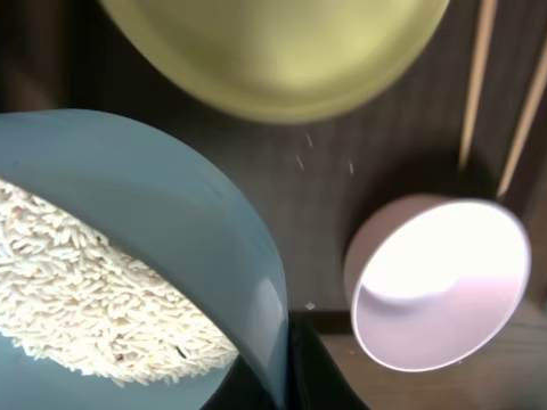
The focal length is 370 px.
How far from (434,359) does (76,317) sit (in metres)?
0.227

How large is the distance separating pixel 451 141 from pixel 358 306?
12.7cm

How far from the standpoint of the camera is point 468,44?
0.222 meters

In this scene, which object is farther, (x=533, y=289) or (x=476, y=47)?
(x=533, y=289)

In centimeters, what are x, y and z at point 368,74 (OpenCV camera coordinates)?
(5.3, -7.3, 20.6)

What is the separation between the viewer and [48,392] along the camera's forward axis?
118 mm

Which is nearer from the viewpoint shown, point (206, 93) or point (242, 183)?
point (206, 93)

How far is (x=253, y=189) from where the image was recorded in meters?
0.228

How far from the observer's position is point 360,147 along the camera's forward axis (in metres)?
0.232

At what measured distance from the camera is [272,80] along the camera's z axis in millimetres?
205

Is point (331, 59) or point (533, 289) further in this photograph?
point (533, 289)

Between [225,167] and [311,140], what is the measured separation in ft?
0.179

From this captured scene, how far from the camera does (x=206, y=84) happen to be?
192 mm

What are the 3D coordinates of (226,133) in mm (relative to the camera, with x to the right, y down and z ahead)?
(-27, -41, 213)

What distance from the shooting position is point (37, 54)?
18.2 centimetres

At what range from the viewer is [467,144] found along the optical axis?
245mm

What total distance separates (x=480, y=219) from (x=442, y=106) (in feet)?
0.244

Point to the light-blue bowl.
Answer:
(107, 195)
